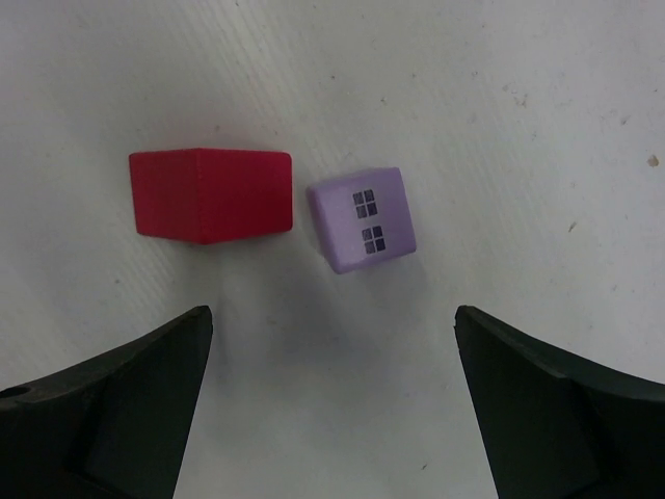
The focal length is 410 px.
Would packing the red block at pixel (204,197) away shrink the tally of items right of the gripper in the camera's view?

No.

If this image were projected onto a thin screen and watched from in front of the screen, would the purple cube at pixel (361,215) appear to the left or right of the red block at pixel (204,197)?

Right.

